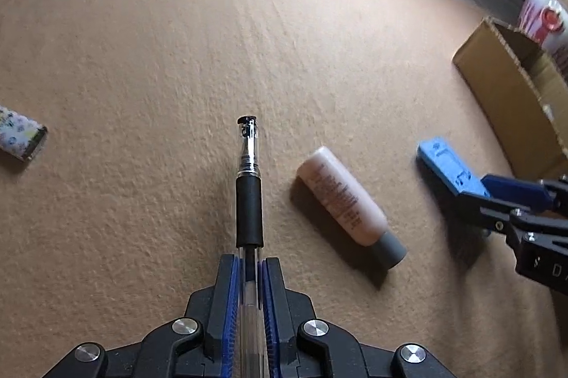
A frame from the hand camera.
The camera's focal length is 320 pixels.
The distance from the patterned lighter at (0, 126) to the tan felt-like cloth at (144, 47) is 10.6 cm.
The estimated width of the pink bottle is 2.1 cm.
Seen from the camera, of the tan felt-like cloth and the pink bottle the further one is the tan felt-like cloth.
